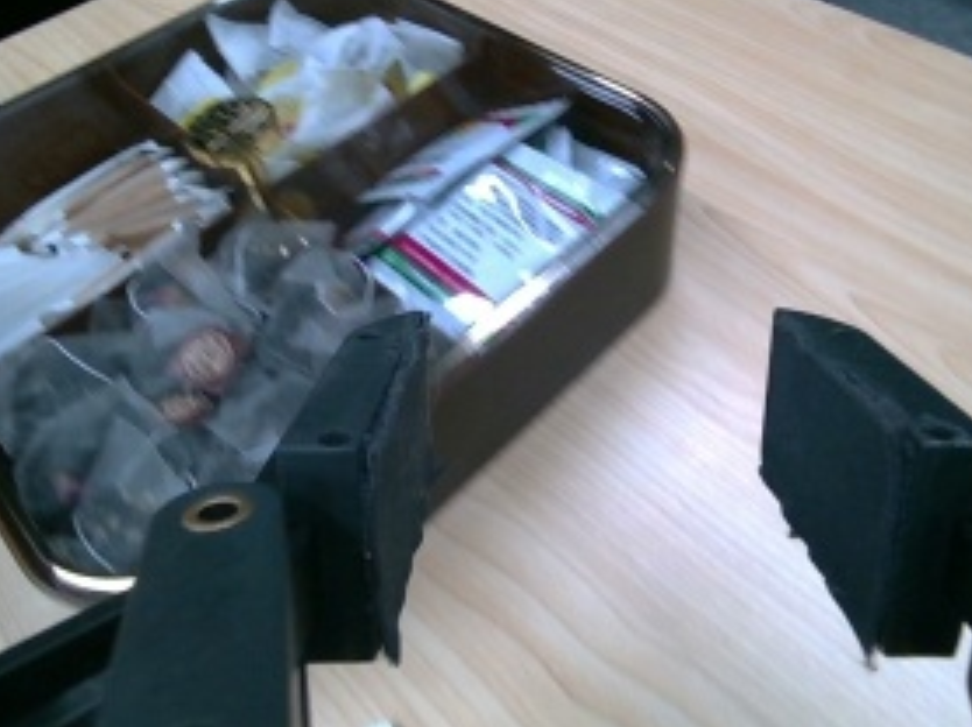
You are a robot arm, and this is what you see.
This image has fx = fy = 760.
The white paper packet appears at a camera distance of 27.2 cm.
